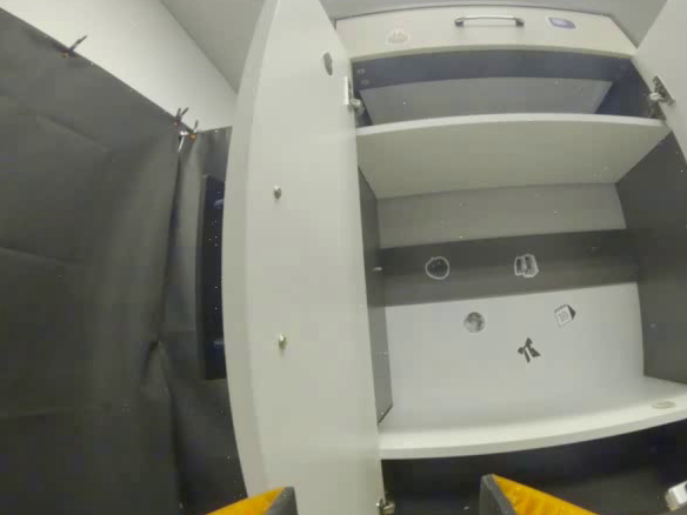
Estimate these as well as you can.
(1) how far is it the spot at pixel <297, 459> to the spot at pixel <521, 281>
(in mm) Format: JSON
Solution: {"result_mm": 601}
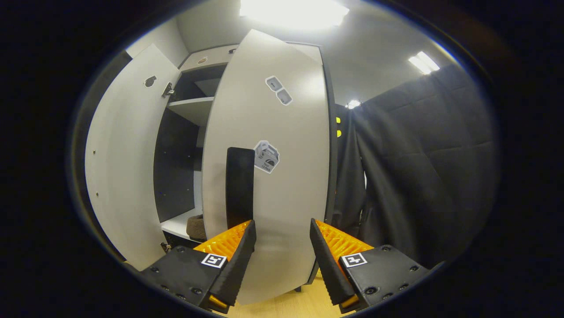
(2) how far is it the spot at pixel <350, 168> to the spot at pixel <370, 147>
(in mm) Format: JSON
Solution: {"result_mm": 273}
